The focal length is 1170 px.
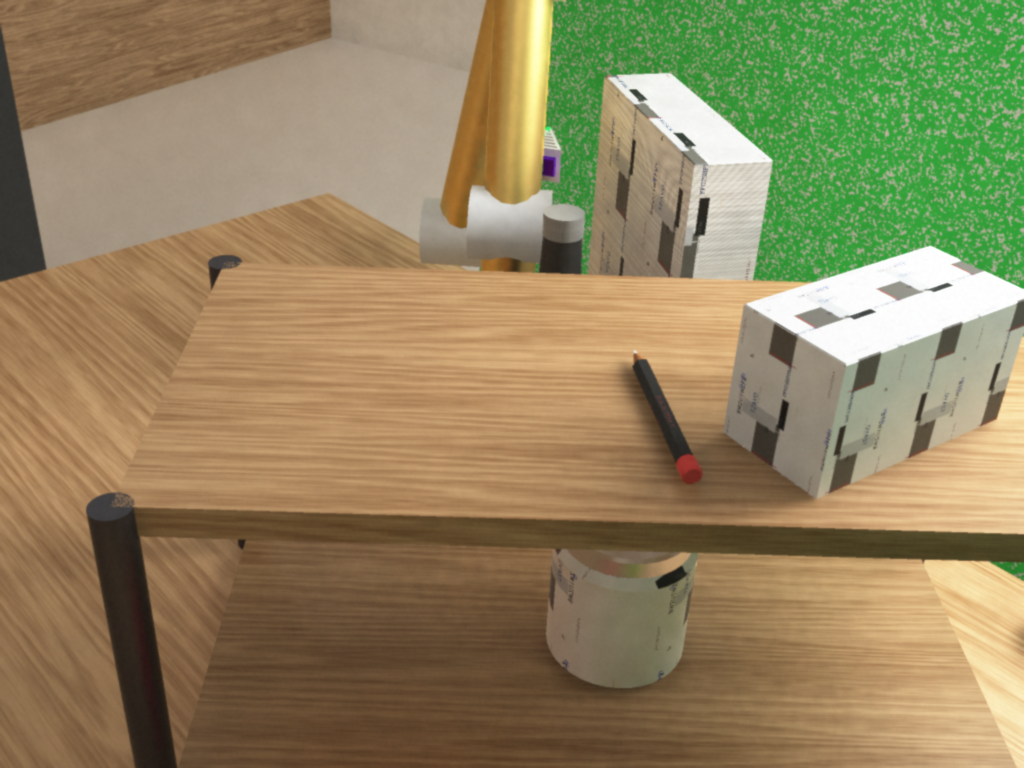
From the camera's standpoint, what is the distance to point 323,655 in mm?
752

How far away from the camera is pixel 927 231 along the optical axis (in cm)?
112.4

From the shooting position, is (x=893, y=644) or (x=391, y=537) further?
(x=893, y=644)

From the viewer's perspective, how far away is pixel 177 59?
14.166ft

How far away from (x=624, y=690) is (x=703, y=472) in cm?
22.2

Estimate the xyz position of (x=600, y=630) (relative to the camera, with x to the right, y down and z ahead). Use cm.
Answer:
(5.4, 14.9, 70.8)

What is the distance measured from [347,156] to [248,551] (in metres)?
3.108

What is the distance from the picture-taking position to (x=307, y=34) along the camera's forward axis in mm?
4838

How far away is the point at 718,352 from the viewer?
67.6 centimetres

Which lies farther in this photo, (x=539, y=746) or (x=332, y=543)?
(x=332, y=543)

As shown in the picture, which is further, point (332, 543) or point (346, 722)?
point (332, 543)

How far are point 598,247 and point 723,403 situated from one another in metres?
0.395

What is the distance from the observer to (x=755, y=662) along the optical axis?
0.762m

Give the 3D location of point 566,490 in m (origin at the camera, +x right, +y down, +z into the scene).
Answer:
(0.026, 0.051, 0.557)

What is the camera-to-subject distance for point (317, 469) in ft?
1.849

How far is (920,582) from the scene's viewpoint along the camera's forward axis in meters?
0.836

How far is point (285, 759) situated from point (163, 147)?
11.238ft
